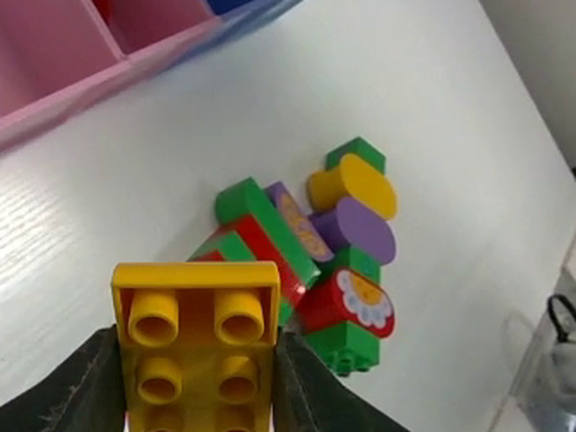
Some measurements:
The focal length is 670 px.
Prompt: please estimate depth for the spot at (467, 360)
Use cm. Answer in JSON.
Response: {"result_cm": 58.3}

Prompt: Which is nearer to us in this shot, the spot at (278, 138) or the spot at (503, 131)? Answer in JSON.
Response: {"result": "spot at (278, 138)"}

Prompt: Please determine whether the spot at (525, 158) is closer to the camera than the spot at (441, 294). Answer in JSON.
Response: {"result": false}

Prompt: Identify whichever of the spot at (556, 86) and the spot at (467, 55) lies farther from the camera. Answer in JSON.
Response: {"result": "spot at (556, 86)"}

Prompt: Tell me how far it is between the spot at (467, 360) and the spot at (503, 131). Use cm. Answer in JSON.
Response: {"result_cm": 27.9}

